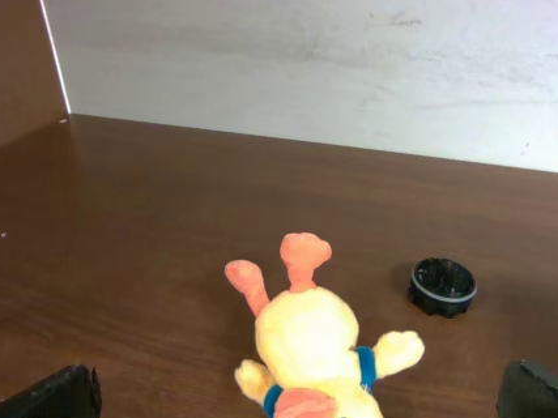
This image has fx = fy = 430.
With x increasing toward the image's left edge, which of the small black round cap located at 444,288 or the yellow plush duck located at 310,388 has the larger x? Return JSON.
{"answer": "the yellow plush duck"}
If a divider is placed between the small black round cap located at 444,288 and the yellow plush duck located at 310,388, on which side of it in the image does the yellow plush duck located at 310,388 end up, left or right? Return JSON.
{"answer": "left"}
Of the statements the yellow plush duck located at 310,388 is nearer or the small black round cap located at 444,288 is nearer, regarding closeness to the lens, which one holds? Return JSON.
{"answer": "the yellow plush duck is nearer"}
